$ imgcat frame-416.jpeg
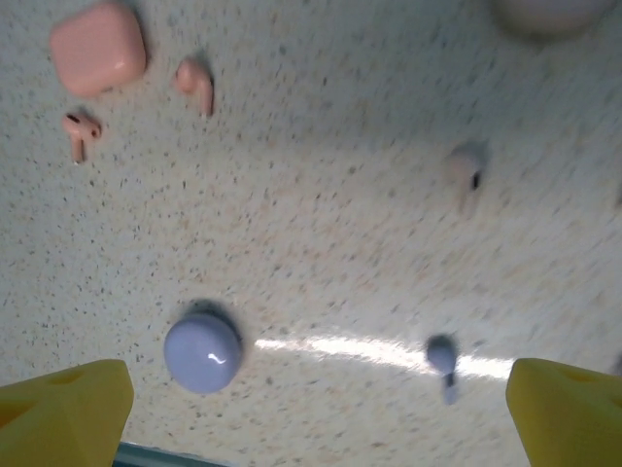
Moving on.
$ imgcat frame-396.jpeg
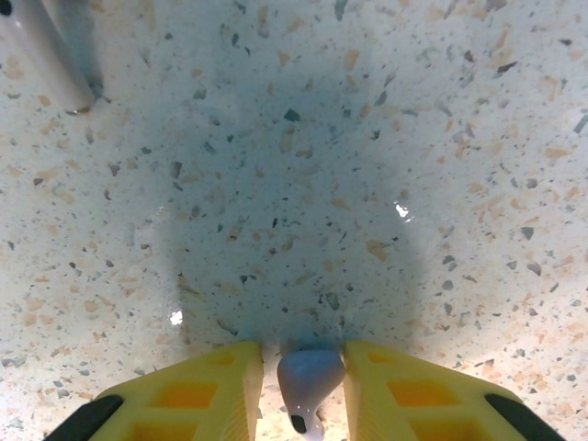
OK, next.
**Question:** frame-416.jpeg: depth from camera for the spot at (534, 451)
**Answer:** Roughly 8.4 centimeters

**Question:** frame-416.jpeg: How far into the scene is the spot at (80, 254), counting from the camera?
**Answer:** Roughly 26.6 centimeters

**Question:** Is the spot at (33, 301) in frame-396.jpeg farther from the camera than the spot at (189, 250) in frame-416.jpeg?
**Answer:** No

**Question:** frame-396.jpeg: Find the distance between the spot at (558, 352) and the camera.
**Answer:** Roughly 9.1 centimeters

